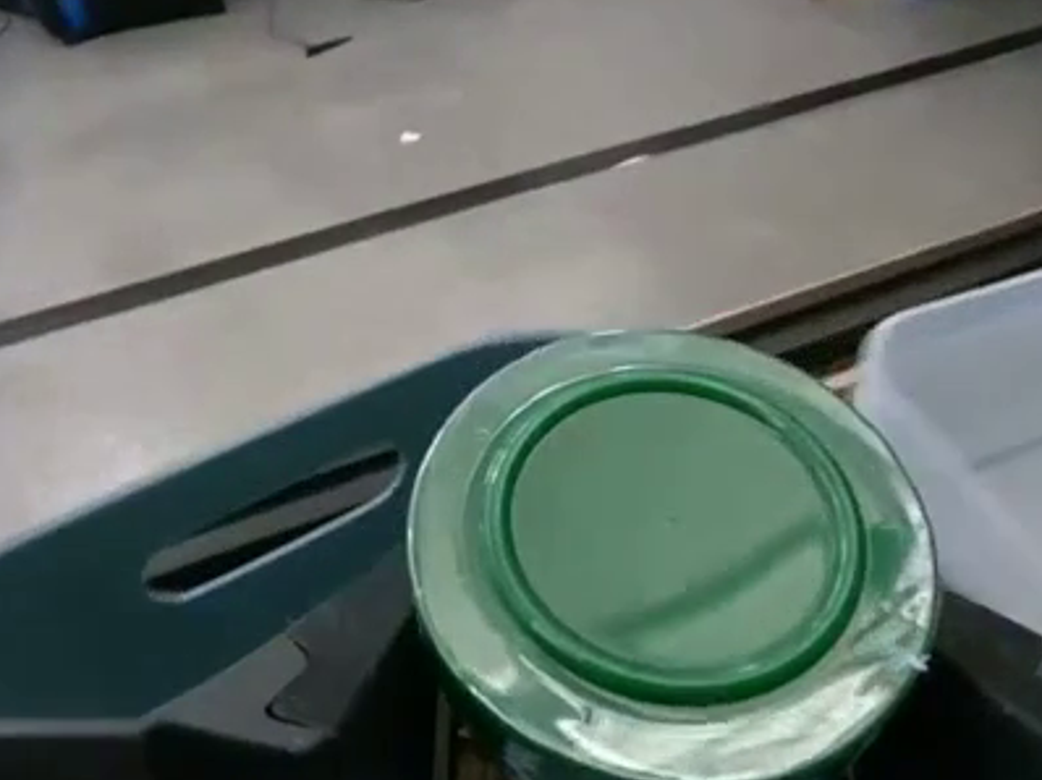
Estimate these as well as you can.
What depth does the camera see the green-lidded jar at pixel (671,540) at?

7.4cm

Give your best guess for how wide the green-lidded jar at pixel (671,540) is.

4.6cm

